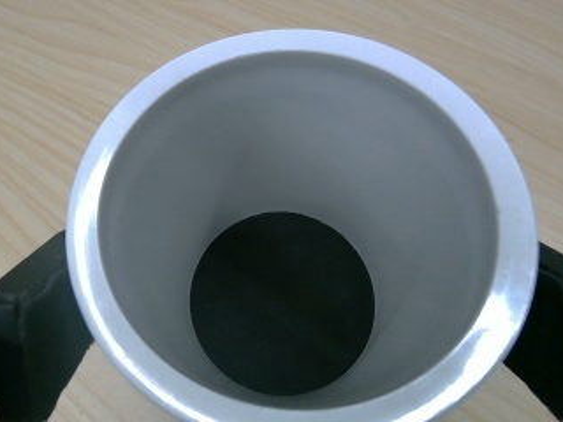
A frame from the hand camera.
**Q: distance between the spot at pixel (x=331, y=185) and the spot at pixel (x=336, y=72)? Answer in cm. Digits only.**
3.7

**Q: distance between the spot at pixel (x=41, y=266) and the spot at pixel (x=73, y=162)? Answer in cm. Digits only.**
14.0

**Q: distance between the spot at pixel (x=523, y=153) and the spot at pixel (x=315, y=282)? Answer in cm. Digits only.**
13.6

